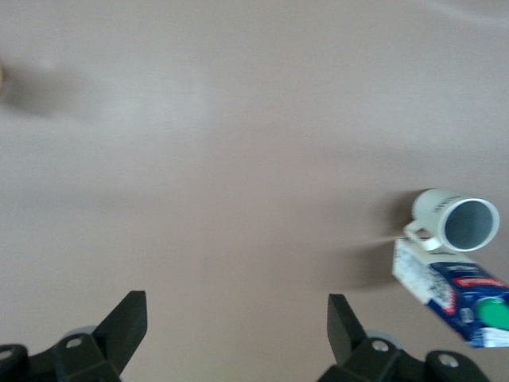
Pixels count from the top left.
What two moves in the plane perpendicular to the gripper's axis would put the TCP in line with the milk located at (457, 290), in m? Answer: 0.272 metres to the right; 0.084 metres down.
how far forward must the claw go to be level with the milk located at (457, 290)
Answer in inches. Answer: 9.0 inches.
